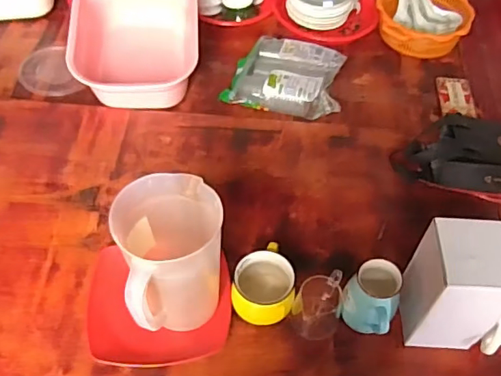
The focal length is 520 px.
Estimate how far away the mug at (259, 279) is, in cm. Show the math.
Opposite edges: (269, 243), (269, 325)
Real span ≈ 12.6 cm
Apparent span = 325 − 243 = 82 px
Depth = focal length × real span ÷ apparent span = 520 × 12.6 ÷ 82 = 79.9 cm
